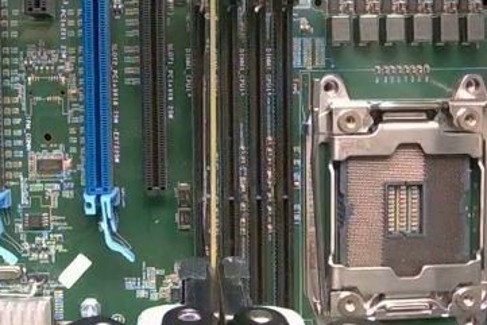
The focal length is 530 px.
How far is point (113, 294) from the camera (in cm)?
20.1
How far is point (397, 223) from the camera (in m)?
0.203
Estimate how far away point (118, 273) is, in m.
0.201
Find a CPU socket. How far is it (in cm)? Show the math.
Position in the image: (402, 174)
Edge pixels: (403, 101), (403, 318)
Apparent span = 318 − 101 = 217 px
Real span ≈ 8.3 cm
Depth = focal length × real span ÷ apparent span = 530 × 8.3 ÷ 217 = 20.3 cm
